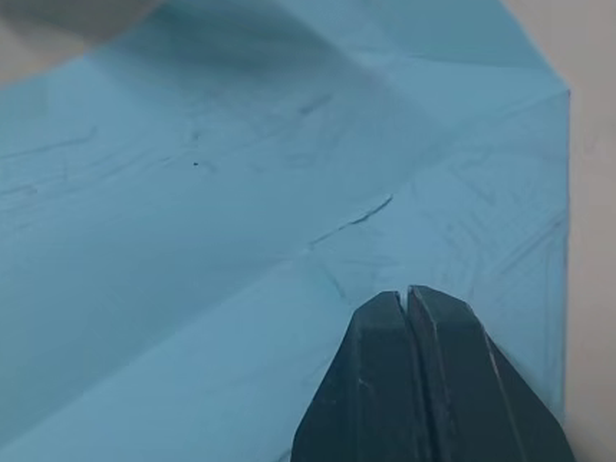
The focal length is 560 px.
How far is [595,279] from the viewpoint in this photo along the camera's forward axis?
9.9 centimetres

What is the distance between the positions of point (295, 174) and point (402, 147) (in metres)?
0.024

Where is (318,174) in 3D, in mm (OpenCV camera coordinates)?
(2, -12, 123)

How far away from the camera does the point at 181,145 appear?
13.3 centimetres

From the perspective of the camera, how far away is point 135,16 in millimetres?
159

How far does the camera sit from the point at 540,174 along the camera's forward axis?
11.2 cm

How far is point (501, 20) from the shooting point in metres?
0.140

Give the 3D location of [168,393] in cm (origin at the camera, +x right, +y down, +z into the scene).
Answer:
(-2.4, 2.8, 9.8)

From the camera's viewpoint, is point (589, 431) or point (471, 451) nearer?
point (471, 451)

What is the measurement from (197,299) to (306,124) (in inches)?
1.92

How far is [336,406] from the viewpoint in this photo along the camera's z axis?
67mm

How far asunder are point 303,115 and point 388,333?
72mm

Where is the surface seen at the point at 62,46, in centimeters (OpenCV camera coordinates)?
(-6.6, -5.0, 15.9)

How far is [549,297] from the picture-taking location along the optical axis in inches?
3.89

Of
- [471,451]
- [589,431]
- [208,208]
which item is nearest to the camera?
[471,451]

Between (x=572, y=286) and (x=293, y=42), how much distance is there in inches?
3.59

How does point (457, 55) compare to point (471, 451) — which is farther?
point (457, 55)

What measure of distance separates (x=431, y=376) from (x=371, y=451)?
0.013 metres

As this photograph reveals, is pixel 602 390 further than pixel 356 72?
No

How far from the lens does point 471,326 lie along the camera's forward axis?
2.90 inches

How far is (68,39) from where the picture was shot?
16.0cm

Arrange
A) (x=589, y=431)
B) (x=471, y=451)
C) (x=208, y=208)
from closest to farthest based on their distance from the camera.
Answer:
1. (x=471, y=451)
2. (x=589, y=431)
3. (x=208, y=208)
